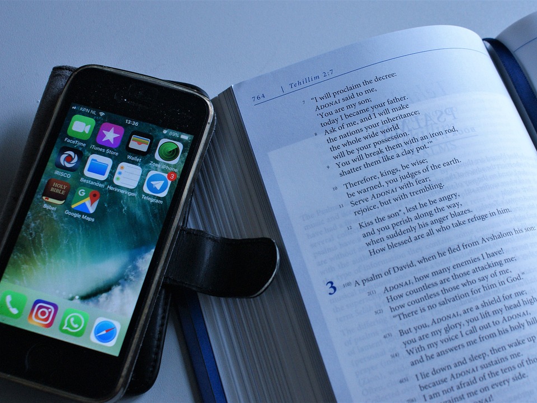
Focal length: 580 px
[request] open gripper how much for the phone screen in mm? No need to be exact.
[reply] About 49 millimeters, judging by the image.
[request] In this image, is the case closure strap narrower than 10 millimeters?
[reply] Nope.
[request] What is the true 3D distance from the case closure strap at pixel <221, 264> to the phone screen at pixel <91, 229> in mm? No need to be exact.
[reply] Roughly 51 millimeters in a straight line.
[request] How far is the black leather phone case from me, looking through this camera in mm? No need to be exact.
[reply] 221 millimeters, roughly.
